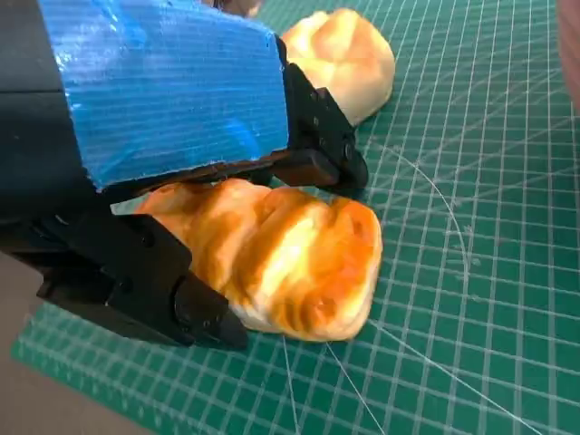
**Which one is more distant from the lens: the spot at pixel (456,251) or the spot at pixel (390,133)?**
The spot at pixel (390,133).

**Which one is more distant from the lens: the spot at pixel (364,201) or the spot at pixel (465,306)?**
The spot at pixel (364,201).

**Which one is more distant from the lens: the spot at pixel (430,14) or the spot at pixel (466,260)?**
The spot at pixel (430,14).

